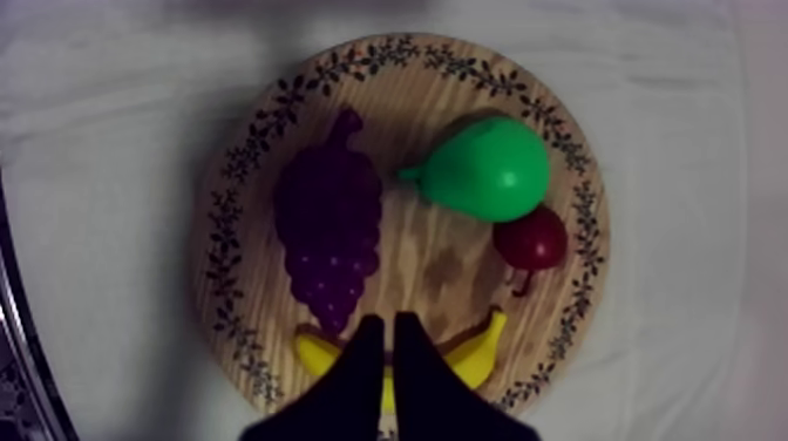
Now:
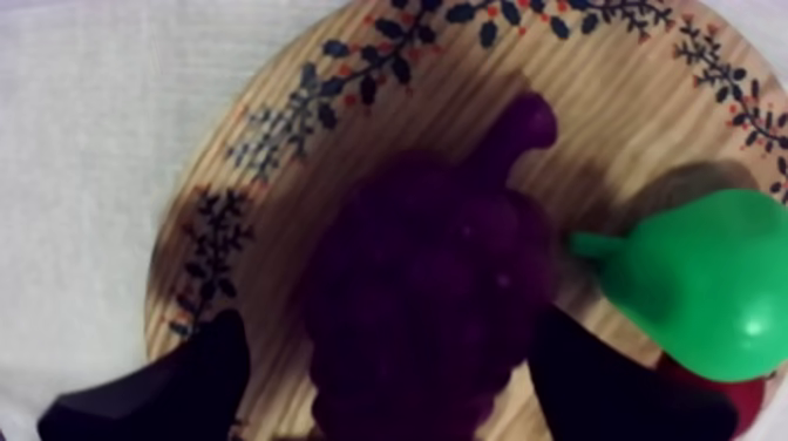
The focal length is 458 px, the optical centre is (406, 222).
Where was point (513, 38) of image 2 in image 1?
[338, 88]
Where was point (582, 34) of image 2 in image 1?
[371, 75]
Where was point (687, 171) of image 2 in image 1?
[455, 122]
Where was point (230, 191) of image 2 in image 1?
[228, 190]
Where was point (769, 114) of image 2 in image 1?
[502, 75]
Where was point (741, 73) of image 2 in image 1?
[472, 60]
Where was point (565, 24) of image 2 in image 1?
[361, 73]
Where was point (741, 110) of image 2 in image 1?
[479, 80]
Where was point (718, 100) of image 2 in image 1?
[461, 79]
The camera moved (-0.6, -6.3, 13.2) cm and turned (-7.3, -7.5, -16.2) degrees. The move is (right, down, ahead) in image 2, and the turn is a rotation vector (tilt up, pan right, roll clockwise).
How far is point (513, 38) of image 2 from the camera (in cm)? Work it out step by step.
In image 1: (338, 88)
Lens distortion: too large to triangulate
Depth ≈ 11.5 cm
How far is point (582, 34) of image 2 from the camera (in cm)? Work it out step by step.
In image 1: (371, 75)
Lens distortion: too large to triangulate
Depth ≈ 11.5 cm
